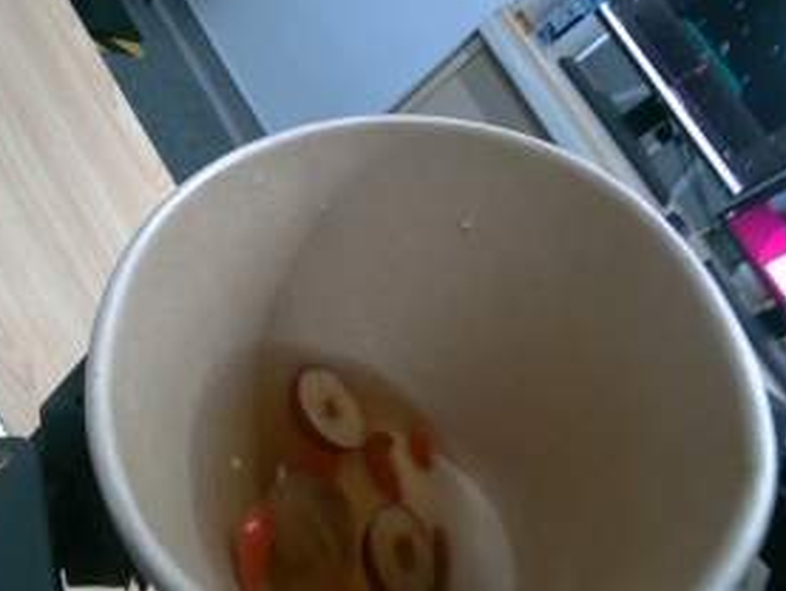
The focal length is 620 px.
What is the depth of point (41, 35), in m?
0.480
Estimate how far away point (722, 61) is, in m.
1.486
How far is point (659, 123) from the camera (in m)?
1.617
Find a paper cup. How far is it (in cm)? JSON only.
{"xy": [441, 382], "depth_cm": 13.5}
